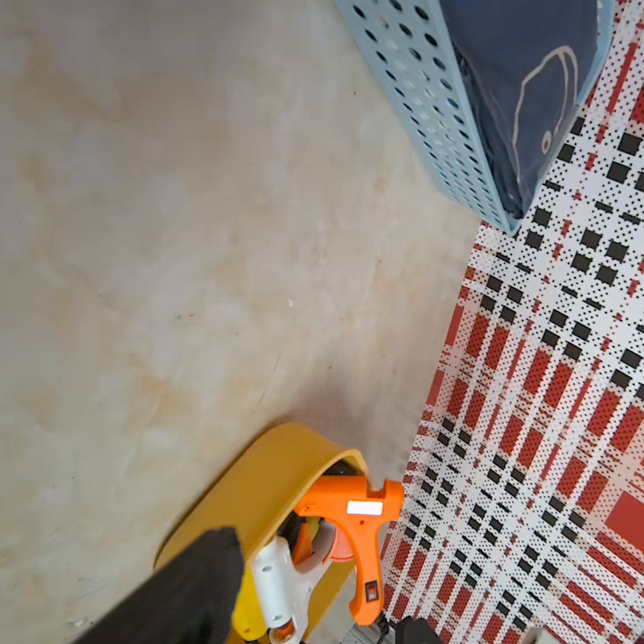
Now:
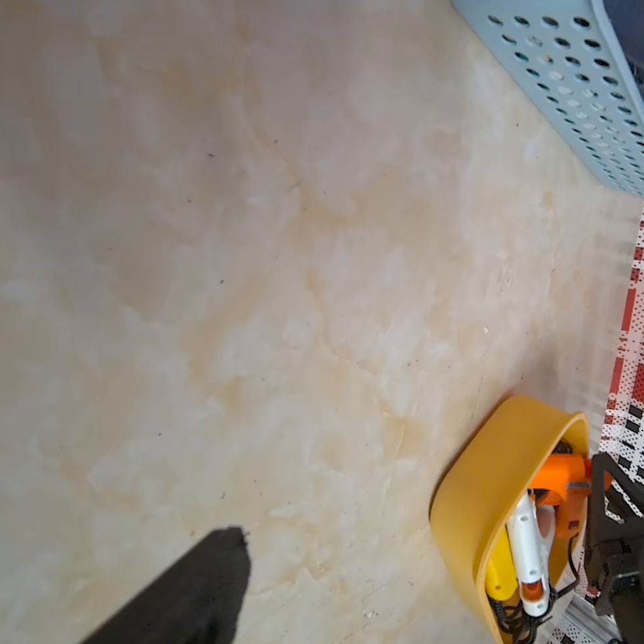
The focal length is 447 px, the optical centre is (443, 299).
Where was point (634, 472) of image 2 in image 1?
[438, 484]
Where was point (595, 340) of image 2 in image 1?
[416, 347]
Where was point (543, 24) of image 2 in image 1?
out of view
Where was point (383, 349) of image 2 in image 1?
[143, 289]
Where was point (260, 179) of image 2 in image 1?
out of view
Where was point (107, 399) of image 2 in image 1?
out of view
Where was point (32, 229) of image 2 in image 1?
out of view
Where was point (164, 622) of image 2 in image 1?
on the gripper
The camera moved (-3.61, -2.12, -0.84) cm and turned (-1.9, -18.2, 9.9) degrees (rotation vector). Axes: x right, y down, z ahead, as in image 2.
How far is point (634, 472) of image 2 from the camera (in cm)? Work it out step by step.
Same point in image 1: (438, 484)
Lens distortion: small, but non-square pixels can throw off triangulation
Depth by eye: about 76.9 cm
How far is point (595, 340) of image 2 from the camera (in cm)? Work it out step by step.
Same point in image 1: (416, 347)
Lens distortion: small
With the camera's turn undone = (416, 347) rotated by (1.9, 18.2, -9.9) degrees = (568, 325)
Disparity in x = 568 - 595 = -27 px
Pixels from centre = 568 - 443 = 125 px
Depth = (focal length * move right - pixels from centre * move ahead) / disparity = (447 * (-3.61) - 125 * (-0.84)) / (-27) = (-1613.67 - (-105)) / (-27) = -1508.67 / (-27) = 55.9 cm
